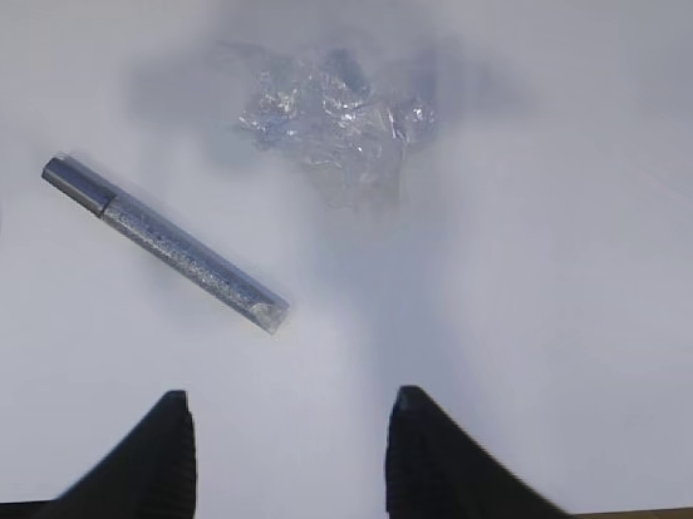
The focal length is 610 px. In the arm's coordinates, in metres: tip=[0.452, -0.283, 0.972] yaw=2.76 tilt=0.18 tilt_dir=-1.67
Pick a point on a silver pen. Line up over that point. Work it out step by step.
Silver pen: pixel (122, 212)
Going straight down, the gripper lands at: (299, 236)
Offset right in the image: about -0.082 m
Offset up in the image: about 0.012 m
Image right, in the arm's axes = (cos(yaw), sin(yaw)) = (cos(2.76), sin(2.76)) = (-0.928, 0.372)
Image up, in the arm's axes = (-sin(yaw), cos(yaw)) = (-0.372, -0.928)
Move = offset right * image right + offset up * image up = -0.082 * (-0.928, 0.372) + 0.012 * (-0.372, -0.928) = (0.072, -0.042) m
Target = tip + move = (0.452, -0.283) + (0.072, -0.042) = (0.524, -0.325) m
Distance to move = sqrt(0.072^2 + (-0.042)^2) = 0.083 m
Lined up already (within 0.02 m)? 0.083 >= 0.02, so no
